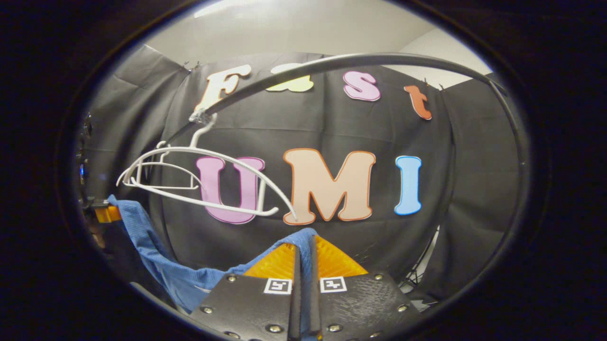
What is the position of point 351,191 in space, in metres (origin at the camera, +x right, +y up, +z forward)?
(0.169, -0.070, 0.526)

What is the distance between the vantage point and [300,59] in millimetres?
597

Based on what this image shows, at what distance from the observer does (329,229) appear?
52.0cm

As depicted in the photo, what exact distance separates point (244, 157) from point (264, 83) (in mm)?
410

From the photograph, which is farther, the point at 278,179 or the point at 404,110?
the point at 404,110

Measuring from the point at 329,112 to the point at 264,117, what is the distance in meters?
0.259

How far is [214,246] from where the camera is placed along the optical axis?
52.3 centimetres

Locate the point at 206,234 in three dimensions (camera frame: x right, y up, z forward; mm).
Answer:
(-430, -303, 522)

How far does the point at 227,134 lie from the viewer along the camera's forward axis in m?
0.528

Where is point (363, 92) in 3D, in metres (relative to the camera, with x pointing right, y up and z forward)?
(0.278, 0.437, 0.583)

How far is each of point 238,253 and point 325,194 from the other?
454 millimetres

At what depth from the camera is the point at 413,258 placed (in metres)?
0.545

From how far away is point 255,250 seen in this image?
509 millimetres

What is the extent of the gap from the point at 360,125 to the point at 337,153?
6.90 inches

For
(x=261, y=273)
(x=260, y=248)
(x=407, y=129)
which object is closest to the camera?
(x=261, y=273)

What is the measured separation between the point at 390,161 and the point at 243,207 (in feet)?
1.996

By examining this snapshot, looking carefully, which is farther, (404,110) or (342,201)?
(404,110)

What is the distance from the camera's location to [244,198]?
51.6 centimetres

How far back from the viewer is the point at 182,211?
490 millimetres

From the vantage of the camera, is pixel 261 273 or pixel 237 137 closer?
pixel 261 273

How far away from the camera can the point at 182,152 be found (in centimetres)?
50.1

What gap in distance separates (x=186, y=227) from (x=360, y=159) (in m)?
0.814

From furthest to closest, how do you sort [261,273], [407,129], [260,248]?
[407,129] → [260,248] → [261,273]
